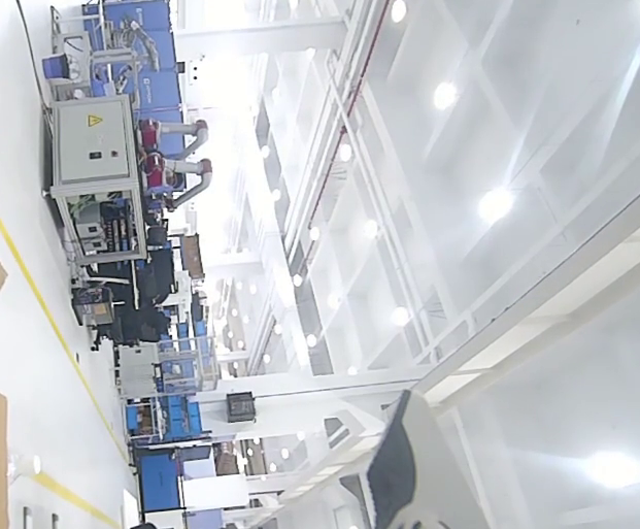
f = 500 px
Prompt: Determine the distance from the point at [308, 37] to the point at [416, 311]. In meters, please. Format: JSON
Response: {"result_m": 3.8}

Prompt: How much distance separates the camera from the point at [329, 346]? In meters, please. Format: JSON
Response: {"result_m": 7.4}

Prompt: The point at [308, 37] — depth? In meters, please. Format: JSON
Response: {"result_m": 7.2}

